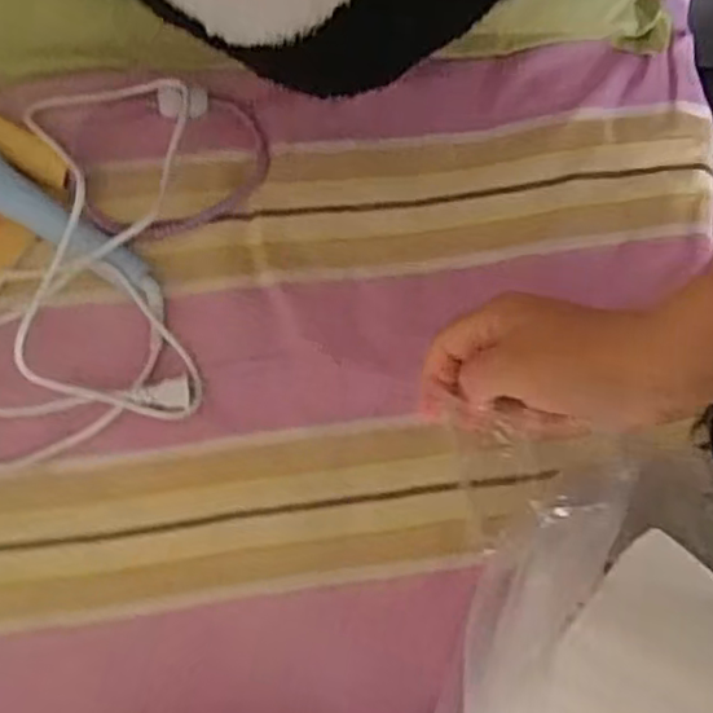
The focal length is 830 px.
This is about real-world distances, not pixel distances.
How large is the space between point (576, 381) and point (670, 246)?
39.7cm

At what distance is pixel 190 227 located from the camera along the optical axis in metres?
0.695

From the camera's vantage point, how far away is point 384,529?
2.199ft

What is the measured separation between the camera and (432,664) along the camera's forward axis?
666 mm

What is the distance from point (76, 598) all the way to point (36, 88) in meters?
0.429

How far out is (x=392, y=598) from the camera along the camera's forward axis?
666 mm

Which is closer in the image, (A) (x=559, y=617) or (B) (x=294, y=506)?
(A) (x=559, y=617)

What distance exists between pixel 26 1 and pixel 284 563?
0.501 meters

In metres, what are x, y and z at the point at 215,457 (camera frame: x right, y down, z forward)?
(-0.113, 0.079, 0.664)

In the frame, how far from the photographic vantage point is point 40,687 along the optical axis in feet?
2.068

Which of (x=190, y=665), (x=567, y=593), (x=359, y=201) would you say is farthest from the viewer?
(x=359, y=201)

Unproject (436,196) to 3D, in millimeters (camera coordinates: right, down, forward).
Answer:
(69, -140, 717)

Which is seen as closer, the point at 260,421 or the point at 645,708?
the point at 645,708

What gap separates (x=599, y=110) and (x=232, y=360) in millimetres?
386

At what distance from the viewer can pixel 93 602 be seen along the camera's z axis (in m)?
0.641

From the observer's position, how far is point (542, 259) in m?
0.709

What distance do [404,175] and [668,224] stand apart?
22.9 cm

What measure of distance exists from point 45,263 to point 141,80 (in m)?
0.184

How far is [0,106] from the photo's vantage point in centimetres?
70.2

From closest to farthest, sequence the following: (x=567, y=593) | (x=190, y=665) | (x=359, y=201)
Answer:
(x=567, y=593)
(x=190, y=665)
(x=359, y=201)

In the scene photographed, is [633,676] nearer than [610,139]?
Yes

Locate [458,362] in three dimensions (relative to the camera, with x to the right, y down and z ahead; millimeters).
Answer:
(52, 3, 432)

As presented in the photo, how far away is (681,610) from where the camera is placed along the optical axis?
561mm
